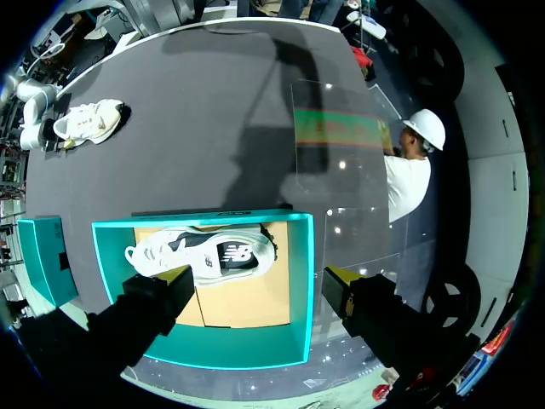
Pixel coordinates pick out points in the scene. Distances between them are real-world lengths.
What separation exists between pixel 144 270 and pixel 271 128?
0.398 m

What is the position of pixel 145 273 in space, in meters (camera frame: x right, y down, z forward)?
(-0.239, 0.136, 0.278)

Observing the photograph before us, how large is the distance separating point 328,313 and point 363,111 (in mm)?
550

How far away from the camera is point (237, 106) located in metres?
0.361

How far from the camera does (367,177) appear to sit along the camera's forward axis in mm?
395

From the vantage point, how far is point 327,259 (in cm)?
38.9

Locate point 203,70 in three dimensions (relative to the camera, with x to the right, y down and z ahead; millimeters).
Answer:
(-161, -344, 349)

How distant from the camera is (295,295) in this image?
31.8 cm

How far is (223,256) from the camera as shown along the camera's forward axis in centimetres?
31.1

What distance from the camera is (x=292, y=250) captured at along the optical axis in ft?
1.109

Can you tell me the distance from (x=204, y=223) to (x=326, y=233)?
27.2cm

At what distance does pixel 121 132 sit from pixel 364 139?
63.6 centimetres

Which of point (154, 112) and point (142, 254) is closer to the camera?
point (142, 254)

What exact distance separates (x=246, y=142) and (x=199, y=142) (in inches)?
4.03

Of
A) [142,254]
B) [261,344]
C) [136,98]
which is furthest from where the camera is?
[136,98]

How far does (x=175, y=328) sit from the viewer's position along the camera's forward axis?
1.077ft

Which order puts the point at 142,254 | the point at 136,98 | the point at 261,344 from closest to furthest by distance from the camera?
the point at 142,254
the point at 261,344
the point at 136,98

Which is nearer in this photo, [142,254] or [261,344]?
[142,254]

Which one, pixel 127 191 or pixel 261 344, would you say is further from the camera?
pixel 127 191

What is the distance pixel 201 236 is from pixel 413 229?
74.15 inches

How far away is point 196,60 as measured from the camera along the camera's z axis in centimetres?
34.6

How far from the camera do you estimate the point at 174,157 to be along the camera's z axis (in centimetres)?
35.0

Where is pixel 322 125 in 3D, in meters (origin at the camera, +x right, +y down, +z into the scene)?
(0.130, -0.183, 0.381)
